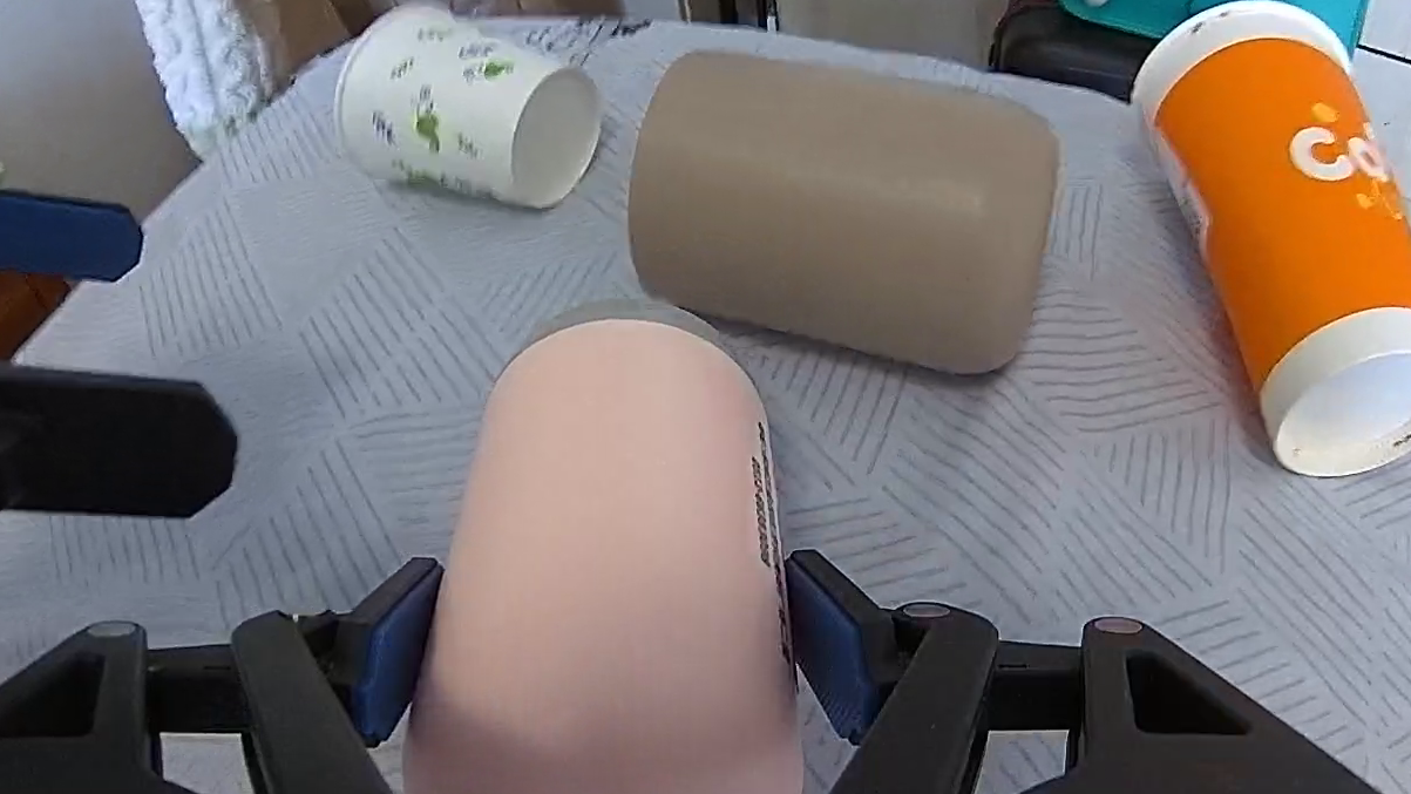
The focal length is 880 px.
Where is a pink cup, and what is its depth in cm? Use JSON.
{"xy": [617, 557], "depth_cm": 11.8}
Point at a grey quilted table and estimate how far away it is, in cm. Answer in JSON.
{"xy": [1010, 557], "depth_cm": 19.0}
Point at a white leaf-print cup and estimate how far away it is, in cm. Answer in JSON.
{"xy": [470, 112], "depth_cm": 28.1}
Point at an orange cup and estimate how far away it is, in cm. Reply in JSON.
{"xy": [1303, 229], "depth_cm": 17.1}
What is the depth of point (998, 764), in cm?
15.6
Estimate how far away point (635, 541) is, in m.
0.120
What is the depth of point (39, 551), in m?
0.242
